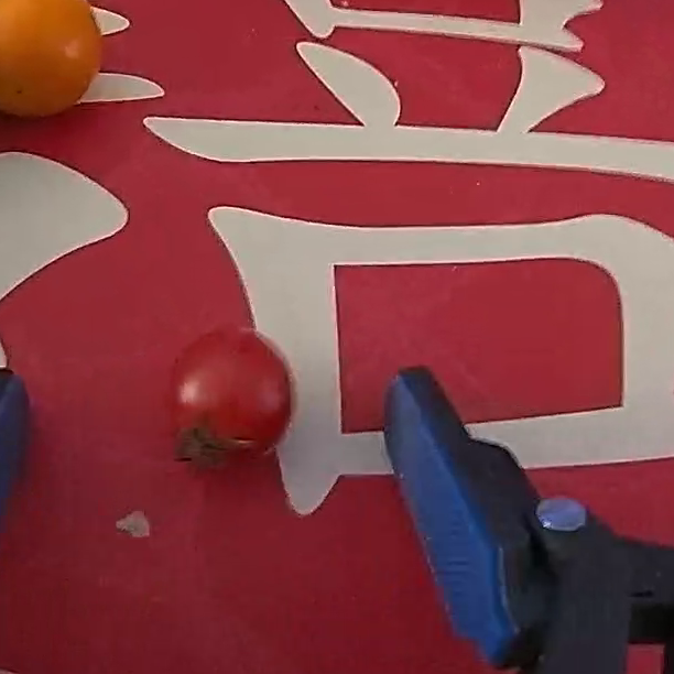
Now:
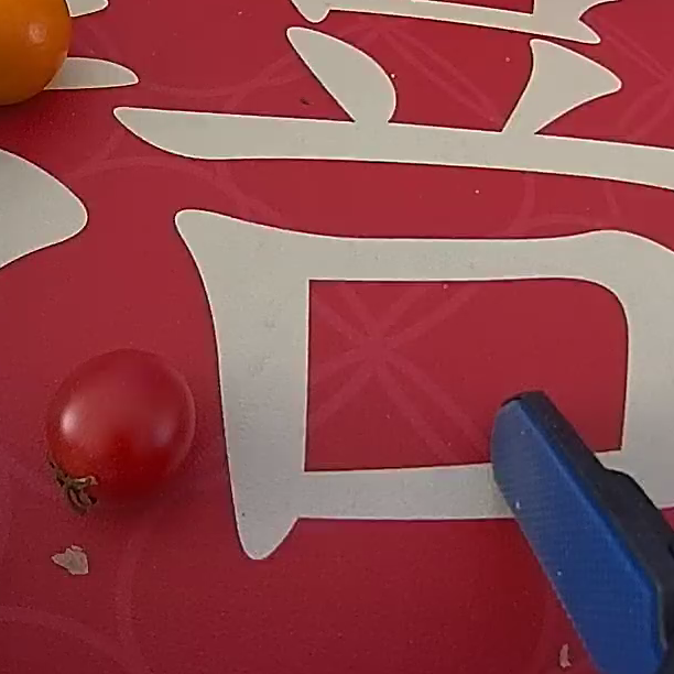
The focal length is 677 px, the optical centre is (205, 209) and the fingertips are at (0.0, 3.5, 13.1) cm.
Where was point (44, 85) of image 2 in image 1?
[78, 98]
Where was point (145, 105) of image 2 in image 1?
[172, 114]
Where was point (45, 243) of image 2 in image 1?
[89, 241]
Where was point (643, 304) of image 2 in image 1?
[634, 279]
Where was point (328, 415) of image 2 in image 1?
[359, 383]
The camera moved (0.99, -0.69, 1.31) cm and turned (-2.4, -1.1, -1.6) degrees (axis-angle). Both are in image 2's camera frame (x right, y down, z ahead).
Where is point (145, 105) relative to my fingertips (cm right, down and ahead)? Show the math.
Same point in image 1: (172, 114)
Lens distortion: small
With the camera's turn undone = (172, 114) rotated by (2.4, 1.1, 1.6) degrees = (188, 84)
Shift in x = 188 − 145 = 43 px
Pixels from centre = 188 − 205 = -17 px
Depth = (focal length × move right − pixels from centre × move ahead) / shift = (677 × 0.99 − (-17) × 1.31) / 43 = (670.23 − (-22.27)) / 43 = 692.5 / 43 = 16.1 cm
Right of the camera = (x − centre x) × depth / focal length = (145 − 205) × 16.1 / 677 = -1.4 cm
Down from the camera = (y − centre y) × depth / focal length = (105 − 209) × 16.1 / 677 = -2.5 cm
Offset = (right, down, depth) − fingertips = (-1.4, -2.5, 16.1) − (0.0, 3.5, 13.1) = (-1.4, -6.0, 3.0) cm
Would closing now pinch that exact spot? no
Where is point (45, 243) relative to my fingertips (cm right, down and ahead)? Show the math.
Same point in image 1: (89, 241)
Lens distortion: small
With the camera's turn undone = (89, 241) rotated by (2.4, 1.1, 1.6) degrees = (102, 210)
Shift in x = 102 − 45 = 57 px
Pixels from centre = 102 − 205 = -103 px
Depth = (focal length × move right − pixels from centre × move ahead) / shift = (677 × 0.99 − (-103) × 1.31) / 57 = (670.23 − (-134.93)) / 57 = 805.16 / 57 = 14.1 cm
Right of the camera = (x − centre x) × depth / focal length = (45 − 205) × 14.1 / 677 = -3.3 cm
Down from the camera = (y − centre y) × depth / focal length = (243 − 209) × 14.1 / 677 = 0.7 cm
Offset = (right, down, depth) − fingertips = (-3.3, 0.7, 14.1) − (0.0, 3.5, 13.1) = (-3.3, -2.8, 1.0) cm
Would closing now pinch that exact spot? no
